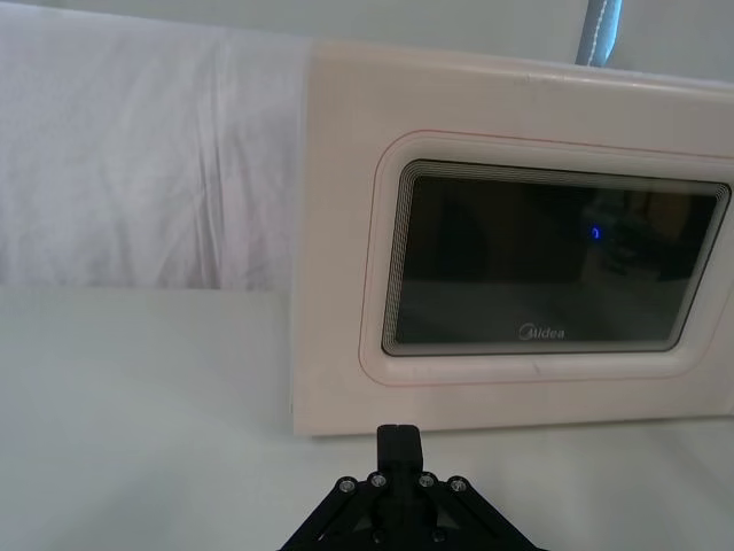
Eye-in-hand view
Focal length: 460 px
the spot at pixel (508, 146)-to-spot at pixel (138, 454) depth gap = 5cm
depth at the spot at pixel (372, 76) = 23cm
proximity winner the spot at pixel (385, 418) vs the spot at pixel (356, 191) = the spot at pixel (356, 191)
the spot at pixel (482, 272) distance from lens = 29cm
depth of the spot at pixel (289, 509) = 27cm
line length the spot at pixel (385, 418) to the spot at pixel (138, 454) = 17cm
